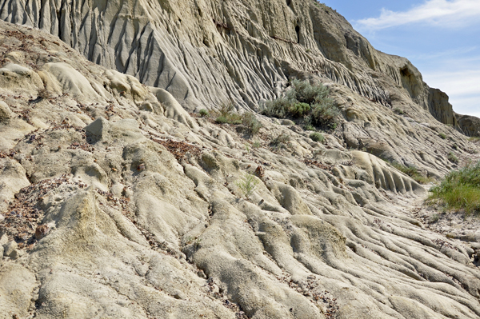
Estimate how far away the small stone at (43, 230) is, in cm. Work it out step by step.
Endpoints: (38, 225), (38, 240)
Physical size ≈ 17.8 cm
Apparent size = 240 - 225 = 15 px
Focal length ≈ 350 px
Depth = focal length · physical size / apparent size = 350 · 17.8 / 15 = 415.3 cm
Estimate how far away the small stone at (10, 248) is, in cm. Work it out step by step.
Endpoints: (12, 240), (12, 259)
Physical size ≈ 20.7 cm
Apparent size = 259 - 240 = 19 px
Depth = focal length · physical size / apparent size = 350 · 20.7 / 19 = 381.3 cm
